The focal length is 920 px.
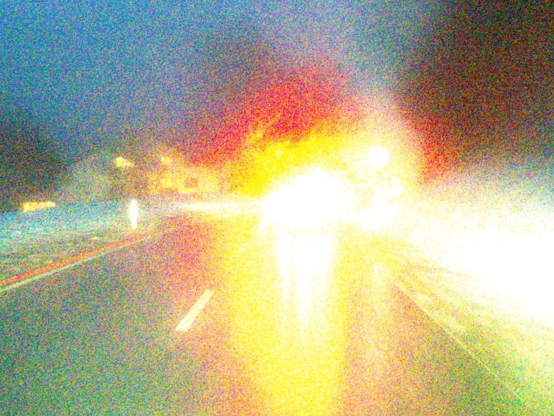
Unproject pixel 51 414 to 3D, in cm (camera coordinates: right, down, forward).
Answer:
(-155, 135, 640)

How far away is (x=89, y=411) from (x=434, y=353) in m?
3.73

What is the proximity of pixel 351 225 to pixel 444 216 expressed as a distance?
5818mm

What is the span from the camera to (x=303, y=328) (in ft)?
33.4

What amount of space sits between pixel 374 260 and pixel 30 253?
597 inches

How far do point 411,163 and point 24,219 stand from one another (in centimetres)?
1271

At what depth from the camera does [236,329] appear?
10.0 meters

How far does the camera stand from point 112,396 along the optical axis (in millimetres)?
6755

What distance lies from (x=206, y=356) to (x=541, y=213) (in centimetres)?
935

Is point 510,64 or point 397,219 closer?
point 510,64

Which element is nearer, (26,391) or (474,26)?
(26,391)

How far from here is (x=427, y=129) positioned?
30.9 m

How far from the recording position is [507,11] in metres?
24.6

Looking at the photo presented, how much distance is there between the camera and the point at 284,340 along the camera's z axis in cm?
931

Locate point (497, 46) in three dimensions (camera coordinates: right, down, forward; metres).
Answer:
(6.94, -4.85, 28.58)

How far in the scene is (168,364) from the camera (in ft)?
27.0

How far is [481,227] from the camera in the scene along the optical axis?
20.1 metres

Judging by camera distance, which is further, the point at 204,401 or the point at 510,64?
the point at 510,64

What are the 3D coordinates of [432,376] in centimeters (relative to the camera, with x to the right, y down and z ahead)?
(130, 134, 764)

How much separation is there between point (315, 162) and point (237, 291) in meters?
18.1

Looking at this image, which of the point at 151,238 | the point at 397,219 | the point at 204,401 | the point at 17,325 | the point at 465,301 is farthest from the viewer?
the point at 397,219

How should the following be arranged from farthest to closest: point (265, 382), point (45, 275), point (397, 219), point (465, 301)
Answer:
point (397, 219) → point (45, 275) → point (465, 301) → point (265, 382)

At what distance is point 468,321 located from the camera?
34.6 ft
